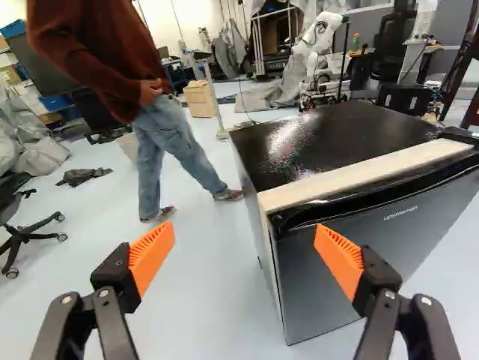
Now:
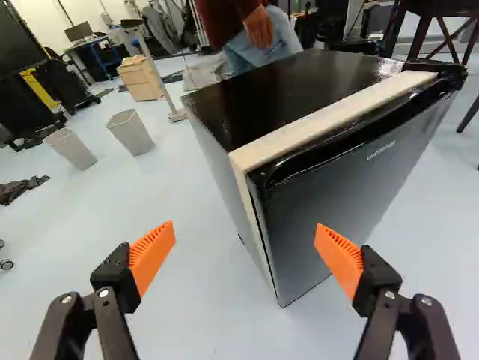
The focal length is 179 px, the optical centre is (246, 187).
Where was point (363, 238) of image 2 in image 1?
hidden
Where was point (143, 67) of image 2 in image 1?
[204, 90]
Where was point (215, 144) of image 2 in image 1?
[249, 180]
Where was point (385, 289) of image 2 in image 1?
on the gripper
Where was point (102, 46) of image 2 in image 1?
[175, 68]
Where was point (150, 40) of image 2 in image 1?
[214, 66]
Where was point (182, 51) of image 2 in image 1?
[239, 77]
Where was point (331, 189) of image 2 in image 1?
hidden
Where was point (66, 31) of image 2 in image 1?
hidden
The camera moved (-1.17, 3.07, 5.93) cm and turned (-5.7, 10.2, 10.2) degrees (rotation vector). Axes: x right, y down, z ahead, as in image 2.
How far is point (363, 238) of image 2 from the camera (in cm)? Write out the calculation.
Match in image 1: hidden, so can't triangulate
Depth by eye: about 72.5 cm
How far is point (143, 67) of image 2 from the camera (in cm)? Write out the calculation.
Match in image 1: (204, 90)
Lens distortion: small
Corrected for the turn = (204, 90) rotated by (5.7, -10.2, -10.2) degrees = (144, 71)
Shift in y = 71 - 67 = 4 px, too small to triangulate
Depth by eye: about 257.4 cm
